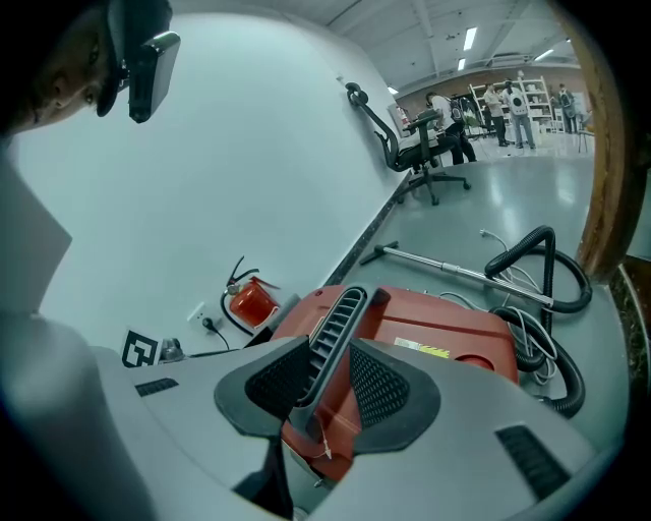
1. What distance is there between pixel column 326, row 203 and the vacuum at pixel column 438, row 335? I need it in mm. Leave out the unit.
808
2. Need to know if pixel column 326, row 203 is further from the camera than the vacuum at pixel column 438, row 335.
Yes
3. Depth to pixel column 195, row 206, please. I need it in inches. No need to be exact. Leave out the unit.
16
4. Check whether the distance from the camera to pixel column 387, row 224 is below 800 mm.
No
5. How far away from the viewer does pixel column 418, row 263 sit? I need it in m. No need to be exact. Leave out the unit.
0.70
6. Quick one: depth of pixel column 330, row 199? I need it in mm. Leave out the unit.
829
